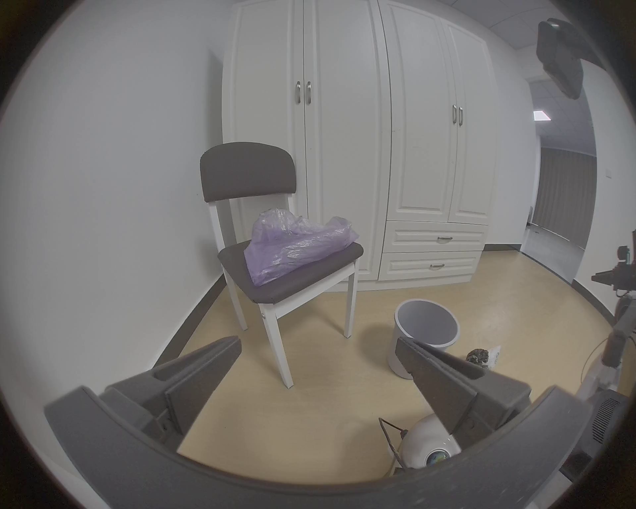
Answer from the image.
How far are the surface at (229, 251) and the surface at (342, 118) from each other?
1: 159.9 cm
2: 107.8 cm
3: 72.7 cm
4: 237.2 cm
=> 3
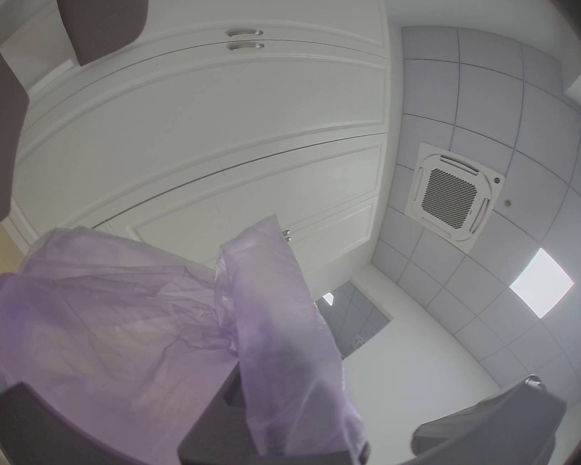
How far are the surface at (403, 160) and the surface at (397, 212) from each other?
1: 66.3 cm
2: 36.8 cm
3: 20.4 cm
=> 1
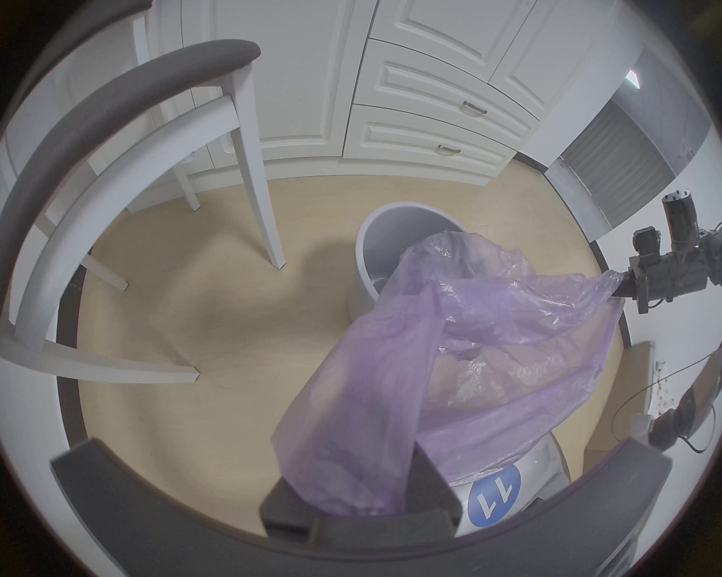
How far are the surface at (504, 214) and the surface at (490, 185) from each other?
1: 11.3 cm
2: 5.6 cm
3: 22.8 cm
=> 3
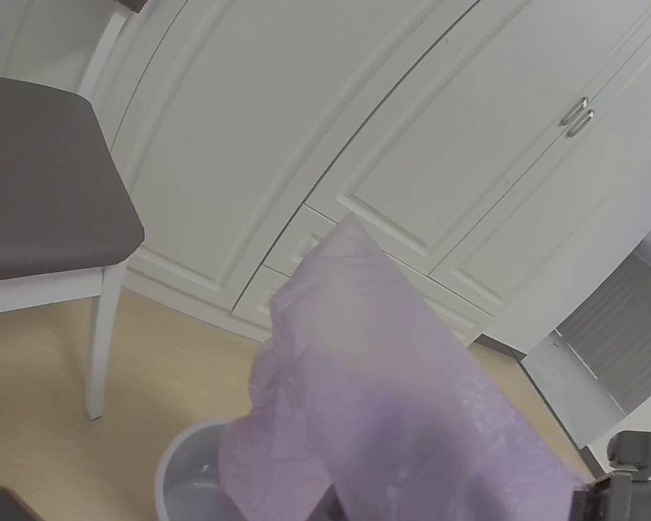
How far are the surface at (537, 113) and the surface at (625, 312) from each other?
1: 998.2 cm
2: 685.0 cm
3: 1454.7 cm
4: 2120.0 cm
=> 2
